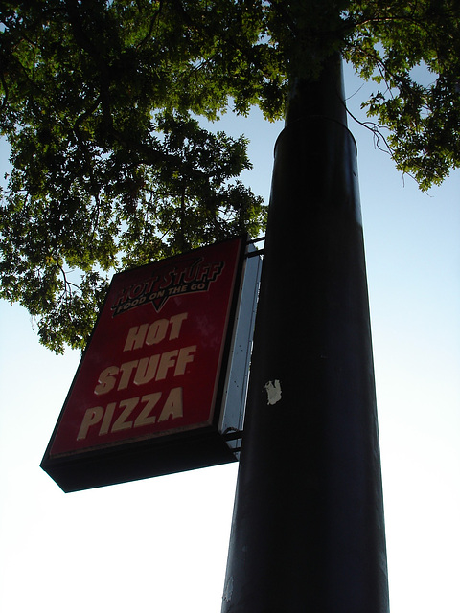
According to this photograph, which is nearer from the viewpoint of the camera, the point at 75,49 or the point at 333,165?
the point at 333,165

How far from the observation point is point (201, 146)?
27.6 feet

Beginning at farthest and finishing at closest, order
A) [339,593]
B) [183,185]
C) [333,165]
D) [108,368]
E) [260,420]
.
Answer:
[183,185]
[108,368]
[333,165]
[260,420]
[339,593]

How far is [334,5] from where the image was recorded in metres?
5.09

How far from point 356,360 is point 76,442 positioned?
261cm

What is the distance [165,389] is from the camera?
4.16 metres

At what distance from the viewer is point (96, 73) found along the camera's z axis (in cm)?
821

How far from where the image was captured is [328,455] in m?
2.22

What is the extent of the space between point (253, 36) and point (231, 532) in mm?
7626

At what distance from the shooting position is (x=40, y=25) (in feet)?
25.1

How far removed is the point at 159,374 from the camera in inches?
171

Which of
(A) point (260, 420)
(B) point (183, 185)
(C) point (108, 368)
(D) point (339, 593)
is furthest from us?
(B) point (183, 185)

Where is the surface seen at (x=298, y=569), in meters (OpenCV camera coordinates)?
(0.25, 0.95, 1.92)

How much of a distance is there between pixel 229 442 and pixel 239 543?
1.55 metres

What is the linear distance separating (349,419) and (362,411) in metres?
0.13

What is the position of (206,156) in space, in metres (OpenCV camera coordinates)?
(-0.37, -2.34, 8.31)

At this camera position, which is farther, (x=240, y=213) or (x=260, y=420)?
(x=240, y=213)

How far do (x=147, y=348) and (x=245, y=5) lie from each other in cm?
494

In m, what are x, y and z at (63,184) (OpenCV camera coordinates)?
(-2.70, -1.98, 8.66)

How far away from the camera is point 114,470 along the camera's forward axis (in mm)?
4121

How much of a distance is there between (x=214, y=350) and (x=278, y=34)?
4001 millimetres

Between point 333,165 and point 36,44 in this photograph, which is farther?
point 36,44

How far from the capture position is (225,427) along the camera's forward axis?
372cm
